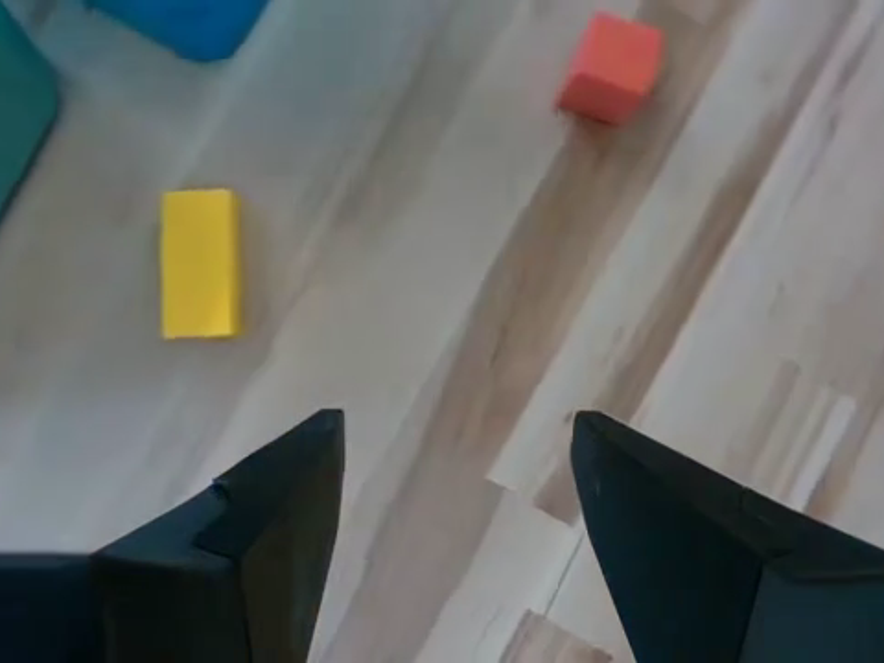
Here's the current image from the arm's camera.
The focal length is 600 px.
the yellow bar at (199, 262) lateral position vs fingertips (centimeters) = 9.8 to the left
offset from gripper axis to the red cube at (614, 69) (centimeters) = 6.9 to the right, then 7.5 up
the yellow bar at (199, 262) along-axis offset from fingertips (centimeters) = 14.1
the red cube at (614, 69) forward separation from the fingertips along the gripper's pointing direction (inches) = 6.4
